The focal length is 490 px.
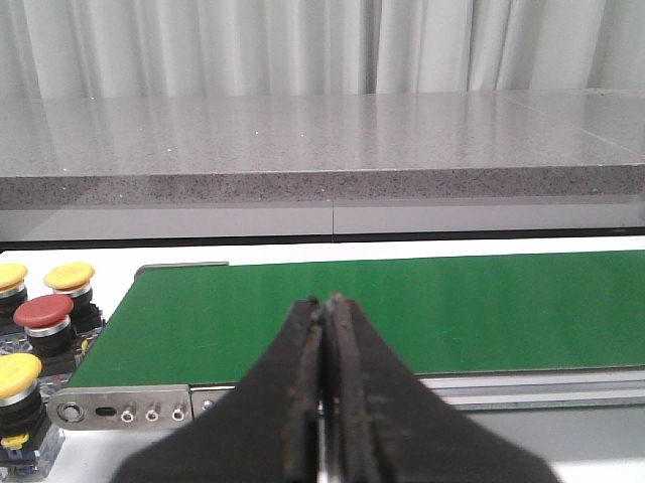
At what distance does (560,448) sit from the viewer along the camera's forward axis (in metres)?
0.323

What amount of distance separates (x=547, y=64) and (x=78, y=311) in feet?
3.251

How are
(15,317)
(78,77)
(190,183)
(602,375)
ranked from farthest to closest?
(78,77), (190,183), (15,317), (602,375)

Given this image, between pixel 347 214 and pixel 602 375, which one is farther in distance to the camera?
pixel 347 214

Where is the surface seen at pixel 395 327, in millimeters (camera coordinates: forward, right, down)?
(338, 49, 74)

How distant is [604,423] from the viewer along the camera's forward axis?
341 mm

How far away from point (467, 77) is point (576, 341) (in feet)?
2.689

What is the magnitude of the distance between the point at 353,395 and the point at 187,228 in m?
0.571

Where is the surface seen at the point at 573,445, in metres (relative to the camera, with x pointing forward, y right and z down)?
(0.325, 0.164, 0.148)

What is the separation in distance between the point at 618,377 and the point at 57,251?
60.1 centimetres

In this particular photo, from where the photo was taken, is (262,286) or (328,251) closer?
(262,286)

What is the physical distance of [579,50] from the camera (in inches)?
39.95

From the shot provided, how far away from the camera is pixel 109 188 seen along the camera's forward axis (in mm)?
593

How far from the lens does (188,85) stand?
1057 millimetres

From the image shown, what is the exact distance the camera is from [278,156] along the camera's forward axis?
0.645 meters

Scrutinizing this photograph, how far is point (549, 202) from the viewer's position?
60.7 centimetres

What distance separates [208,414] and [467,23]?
1.045 m

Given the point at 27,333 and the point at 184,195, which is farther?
the point at 184,195

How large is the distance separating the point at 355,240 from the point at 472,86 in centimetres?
58.3

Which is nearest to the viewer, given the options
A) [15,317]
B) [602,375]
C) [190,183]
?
[602,375]

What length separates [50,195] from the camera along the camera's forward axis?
599 millimetres

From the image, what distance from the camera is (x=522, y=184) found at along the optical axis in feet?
1.928

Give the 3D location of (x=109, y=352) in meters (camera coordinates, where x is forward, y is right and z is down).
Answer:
(0.318, -0.137, 0.085)
